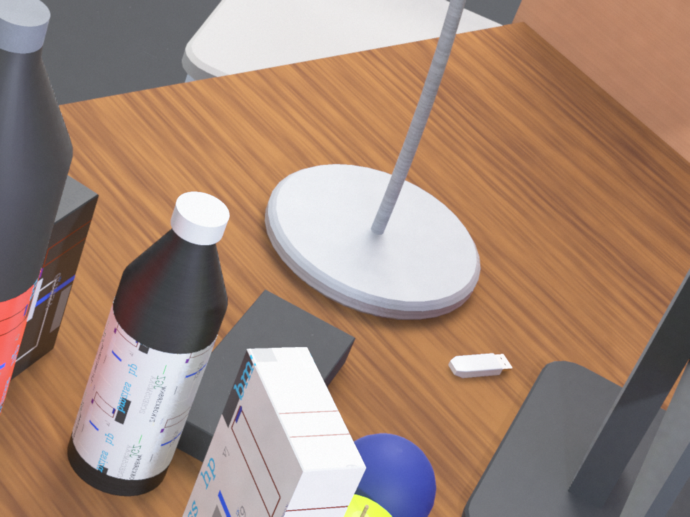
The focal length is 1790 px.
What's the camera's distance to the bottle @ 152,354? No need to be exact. 1.0 m
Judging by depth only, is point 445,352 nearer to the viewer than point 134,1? Yes
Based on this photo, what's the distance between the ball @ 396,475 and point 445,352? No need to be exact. 0.2 m
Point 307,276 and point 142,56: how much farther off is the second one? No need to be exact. 1.7 m
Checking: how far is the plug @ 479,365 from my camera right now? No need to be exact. 1.3 m
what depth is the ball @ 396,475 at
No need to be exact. 1.1 m
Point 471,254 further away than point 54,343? Yes
